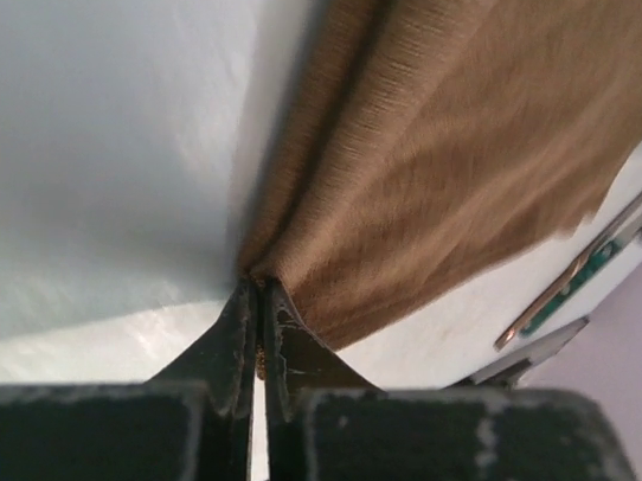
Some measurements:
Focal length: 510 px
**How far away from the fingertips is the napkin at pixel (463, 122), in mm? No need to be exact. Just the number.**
79

